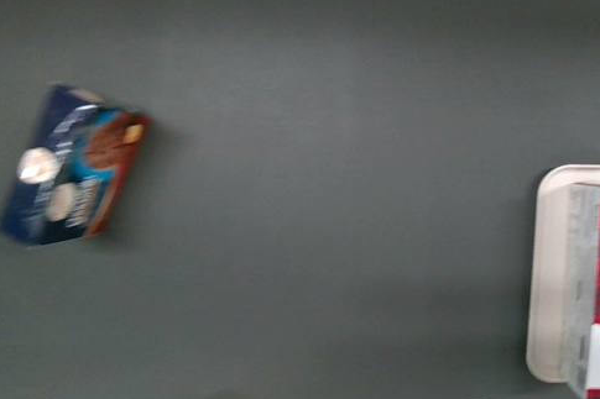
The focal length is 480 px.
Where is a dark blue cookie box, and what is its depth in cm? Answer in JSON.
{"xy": [72, 163], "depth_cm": 48.4}
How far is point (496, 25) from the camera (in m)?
0.53
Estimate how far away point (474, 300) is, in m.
0.58
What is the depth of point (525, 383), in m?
0.59
